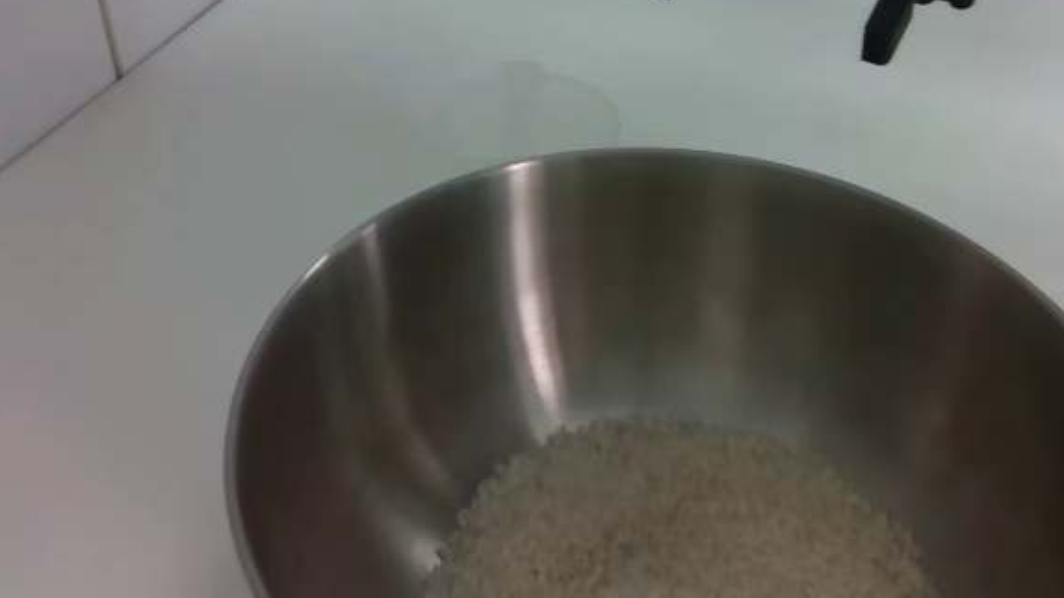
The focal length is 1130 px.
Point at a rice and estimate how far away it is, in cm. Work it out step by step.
Pixel: (684, 524)
Edge pixels: (468, 507), (879, 507)
Size in pixels = 879 - 468 = 411 px
Real size ≈ 12.8 cm
Depth = focal length * real size / size in pixels = 1130 * 12.8 / 411 = 35.2 cm
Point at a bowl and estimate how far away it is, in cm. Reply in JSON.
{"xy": [648, 264], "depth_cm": 38.3}
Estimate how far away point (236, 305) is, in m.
0.455
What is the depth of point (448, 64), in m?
0.618
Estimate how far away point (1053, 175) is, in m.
0.518
